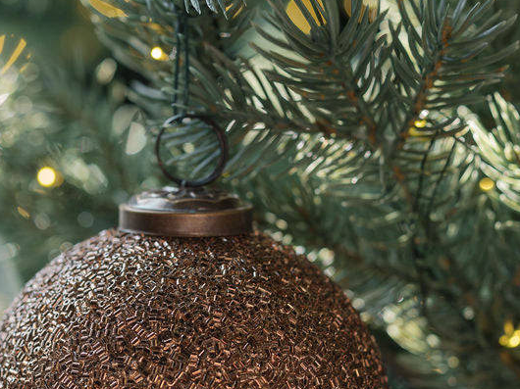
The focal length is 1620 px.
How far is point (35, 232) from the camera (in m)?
0.55
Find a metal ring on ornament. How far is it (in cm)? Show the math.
Pixel: (220, 157)
Endpoints: (169, 118), (216, 180)
Apparent size = sqrt((216 - 169)**2 + (180 - 118)**2) = 78 px
True size ~ 2.0 cm
Depth = focal length * true size / apparent size = 1620 * 2.0 / 78 = 41.5 cm
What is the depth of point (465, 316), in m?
0.46
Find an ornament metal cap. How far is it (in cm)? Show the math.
Pixel: (185, 213)
Endpoints: (120, 212), (251, 214)
Apparent size = sqrt((251 - 120)**2 + (214 - 212)**2) = 131 px
True size ~ 3.2 cm
Depth = focal length * true size / apparent size = 1620 * 3.2 / 131 = 39.6 cm
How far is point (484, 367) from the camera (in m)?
0.46
